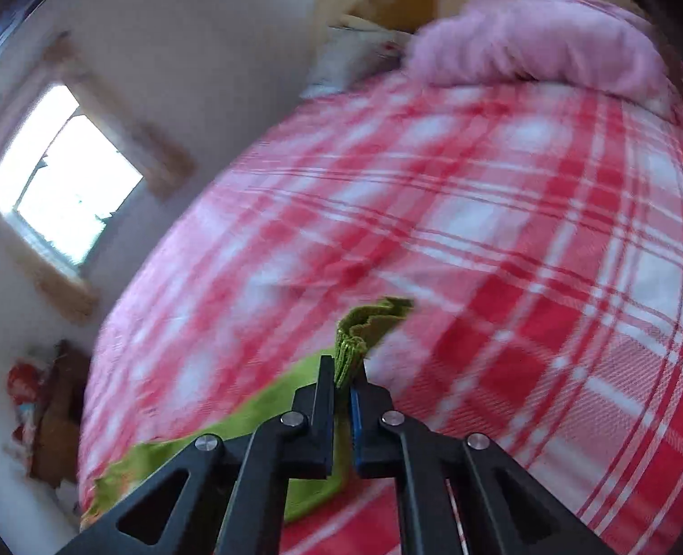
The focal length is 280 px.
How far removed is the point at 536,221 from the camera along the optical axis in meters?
0.204

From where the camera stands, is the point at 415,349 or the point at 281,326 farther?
the point at 281,326

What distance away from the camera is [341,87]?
2.681 feet

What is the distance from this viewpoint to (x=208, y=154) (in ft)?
5.620

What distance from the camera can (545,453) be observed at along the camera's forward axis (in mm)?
104

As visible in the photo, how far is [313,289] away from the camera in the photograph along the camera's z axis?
303 mm

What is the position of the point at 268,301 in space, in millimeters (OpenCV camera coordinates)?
(-91, 30, 334)

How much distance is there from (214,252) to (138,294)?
1.967 feet

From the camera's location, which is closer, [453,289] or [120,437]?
[453,289]

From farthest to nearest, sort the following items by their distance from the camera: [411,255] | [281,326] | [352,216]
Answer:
[352,216] > [281,326] > [411,255]

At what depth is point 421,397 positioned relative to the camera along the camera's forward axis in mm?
172

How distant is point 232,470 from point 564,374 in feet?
0.611

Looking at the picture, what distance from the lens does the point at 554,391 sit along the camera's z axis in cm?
12.4

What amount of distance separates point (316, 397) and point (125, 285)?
90.97 inches

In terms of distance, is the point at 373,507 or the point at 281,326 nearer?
the point at 373,507

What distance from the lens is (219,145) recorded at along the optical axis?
5.662ft

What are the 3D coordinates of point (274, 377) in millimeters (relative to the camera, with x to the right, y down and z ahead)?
(-65, 97, 254)

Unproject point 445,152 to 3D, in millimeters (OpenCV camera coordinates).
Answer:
(143, -173, 336)

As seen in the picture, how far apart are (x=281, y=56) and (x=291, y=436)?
2.067 metres

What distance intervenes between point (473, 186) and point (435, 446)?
283 mm

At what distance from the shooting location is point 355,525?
129mm

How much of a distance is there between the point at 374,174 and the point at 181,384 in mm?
424

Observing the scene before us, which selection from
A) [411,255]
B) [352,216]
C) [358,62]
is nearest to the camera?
[411,255]
